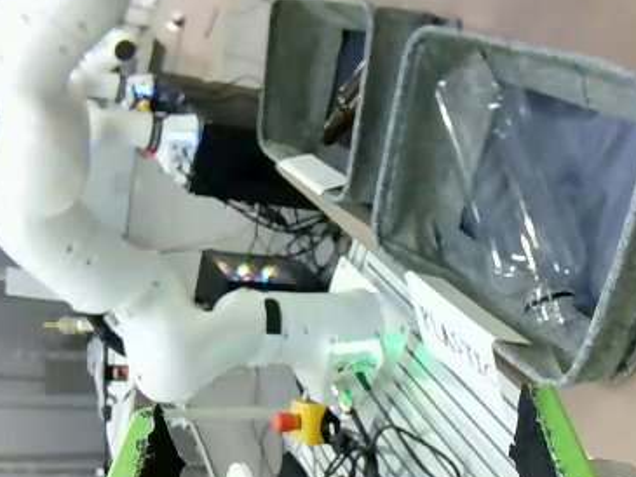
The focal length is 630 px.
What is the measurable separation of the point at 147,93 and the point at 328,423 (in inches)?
65.30

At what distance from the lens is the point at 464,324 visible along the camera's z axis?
508mm

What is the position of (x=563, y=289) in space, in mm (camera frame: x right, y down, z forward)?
(207, 42, 508)

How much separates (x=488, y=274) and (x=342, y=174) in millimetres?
251

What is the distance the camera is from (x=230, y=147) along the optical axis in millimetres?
1893

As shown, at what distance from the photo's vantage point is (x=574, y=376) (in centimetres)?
39.7

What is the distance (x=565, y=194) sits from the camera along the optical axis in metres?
0.515

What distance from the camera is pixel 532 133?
0.552 m

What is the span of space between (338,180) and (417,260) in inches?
7.21

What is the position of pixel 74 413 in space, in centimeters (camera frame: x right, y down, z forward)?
(-154.4, 109.4, 370.6)

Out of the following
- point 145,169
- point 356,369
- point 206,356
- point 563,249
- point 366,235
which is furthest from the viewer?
point 145,169

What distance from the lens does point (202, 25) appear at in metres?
1.975

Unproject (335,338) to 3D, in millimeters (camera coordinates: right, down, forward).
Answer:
(26, 150, 946)

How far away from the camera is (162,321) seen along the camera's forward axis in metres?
0.813

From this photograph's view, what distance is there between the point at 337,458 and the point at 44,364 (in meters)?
3.560

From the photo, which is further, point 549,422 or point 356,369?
point 356,369

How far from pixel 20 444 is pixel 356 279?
10.224 ft

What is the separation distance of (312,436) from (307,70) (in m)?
0.611

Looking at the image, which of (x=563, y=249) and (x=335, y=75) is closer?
(x=563, y=249)

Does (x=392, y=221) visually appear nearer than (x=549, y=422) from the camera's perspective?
No

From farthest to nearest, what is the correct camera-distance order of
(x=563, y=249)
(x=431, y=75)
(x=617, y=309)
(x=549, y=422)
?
(x=431, y=75) → (x=563, y=249) → (x=617, y=309) → (x=549, y=422)

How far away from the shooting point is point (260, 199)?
1986mm

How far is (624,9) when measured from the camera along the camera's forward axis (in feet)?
1.534
